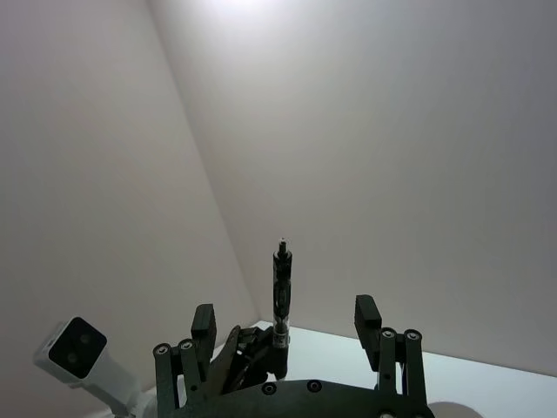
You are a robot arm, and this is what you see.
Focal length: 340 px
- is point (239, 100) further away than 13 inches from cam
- Yes.
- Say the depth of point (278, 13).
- 26 inches.
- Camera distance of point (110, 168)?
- 31 inches.
